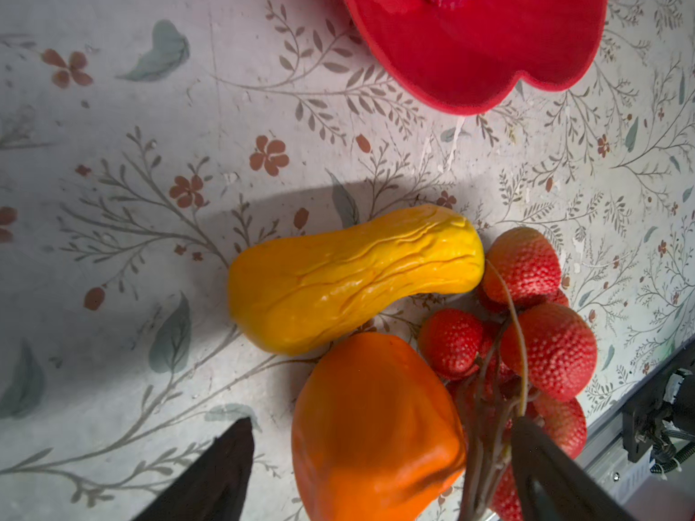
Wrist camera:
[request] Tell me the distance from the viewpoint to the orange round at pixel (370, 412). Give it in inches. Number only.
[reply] 4.4
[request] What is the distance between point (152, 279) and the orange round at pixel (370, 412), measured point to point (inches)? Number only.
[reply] 3.9
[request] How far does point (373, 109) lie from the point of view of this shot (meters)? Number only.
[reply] 0.158
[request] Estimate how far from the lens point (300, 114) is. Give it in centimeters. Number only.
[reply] 14.5
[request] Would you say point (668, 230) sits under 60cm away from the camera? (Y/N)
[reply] Y
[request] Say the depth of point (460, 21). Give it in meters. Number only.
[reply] 0.164
